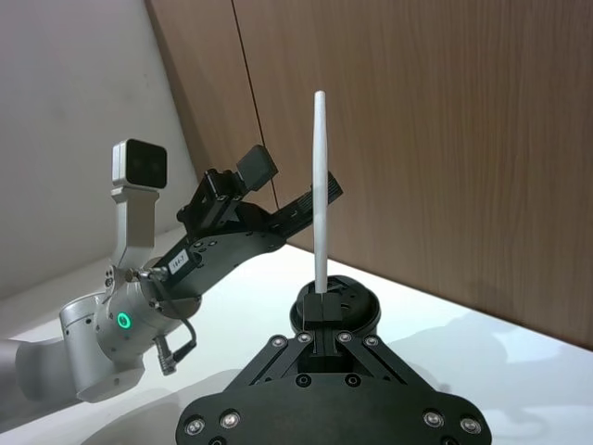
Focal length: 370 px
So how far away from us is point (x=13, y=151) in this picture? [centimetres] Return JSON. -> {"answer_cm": 74.0}
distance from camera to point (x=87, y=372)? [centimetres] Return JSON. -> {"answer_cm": 29.9}
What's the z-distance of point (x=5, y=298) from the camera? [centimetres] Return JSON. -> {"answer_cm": 78.5}
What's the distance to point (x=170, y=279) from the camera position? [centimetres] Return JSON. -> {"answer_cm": 26.7}
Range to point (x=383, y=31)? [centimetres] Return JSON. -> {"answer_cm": 40.6}
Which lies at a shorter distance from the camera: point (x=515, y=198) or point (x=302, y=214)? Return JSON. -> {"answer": "point (x=302, y=214)"}
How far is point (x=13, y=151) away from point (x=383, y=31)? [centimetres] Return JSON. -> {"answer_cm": 76.1}
